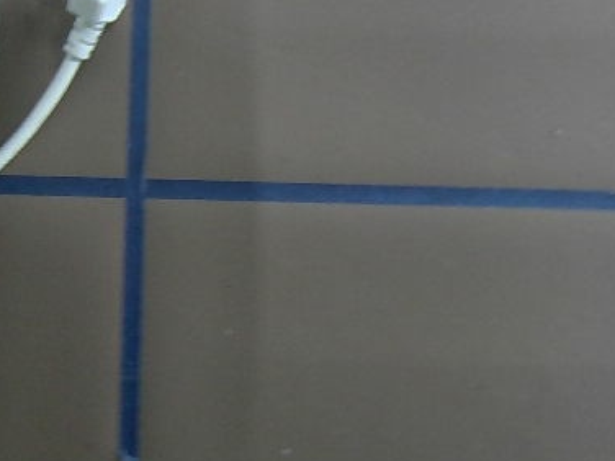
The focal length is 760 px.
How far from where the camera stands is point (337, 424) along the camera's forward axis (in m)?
0.368

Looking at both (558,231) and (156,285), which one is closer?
(558,231)

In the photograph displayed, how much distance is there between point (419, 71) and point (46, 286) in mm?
213

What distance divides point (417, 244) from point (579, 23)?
0.444 ft

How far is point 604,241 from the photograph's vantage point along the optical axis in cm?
35.6

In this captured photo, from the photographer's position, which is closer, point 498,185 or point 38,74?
point 498,185

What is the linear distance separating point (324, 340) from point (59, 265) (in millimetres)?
136

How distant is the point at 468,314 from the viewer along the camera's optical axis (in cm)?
36.3

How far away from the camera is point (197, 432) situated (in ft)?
1.237

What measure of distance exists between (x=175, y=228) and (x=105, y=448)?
0.368ft

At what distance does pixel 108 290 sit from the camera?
38.7 cm

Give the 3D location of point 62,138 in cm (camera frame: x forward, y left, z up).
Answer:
(39.4, 12.1, 4.6)

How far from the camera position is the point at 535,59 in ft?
1.199

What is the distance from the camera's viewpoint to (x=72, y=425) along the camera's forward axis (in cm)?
38.5

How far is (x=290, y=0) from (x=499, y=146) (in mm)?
127

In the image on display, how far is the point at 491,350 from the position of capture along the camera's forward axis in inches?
14.19

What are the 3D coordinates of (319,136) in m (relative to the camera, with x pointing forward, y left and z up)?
(0.377, -0.006, 0.047)

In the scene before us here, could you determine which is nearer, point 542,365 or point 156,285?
point 542,365

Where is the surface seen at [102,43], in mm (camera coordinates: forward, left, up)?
(394, 102, 94)

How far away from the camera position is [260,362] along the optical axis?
375 mm

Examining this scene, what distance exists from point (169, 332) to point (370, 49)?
0.171 m
